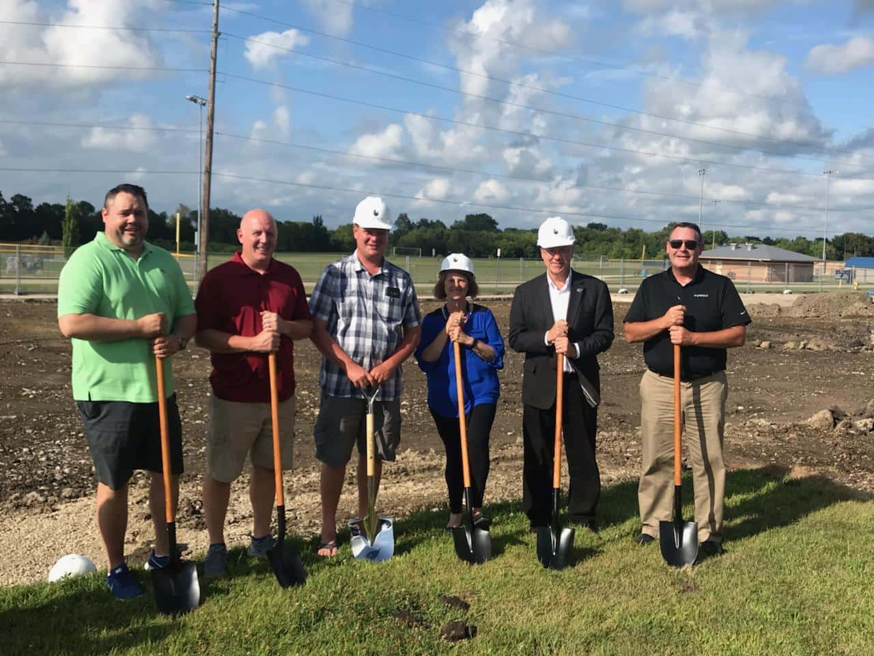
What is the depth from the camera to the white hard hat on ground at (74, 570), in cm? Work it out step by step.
Edge pixels: (47, 576), (95, 565)
Real size parallel to the image plane: about 30.9 cm
Apparent size = sqrt((95 - 47)^2 + (576 - 565)^2) = 49 px
Focal length: about 790 px
Depth = focal length * real size / apparent size = 790 * 30.9 / 49 = 498.2 cm
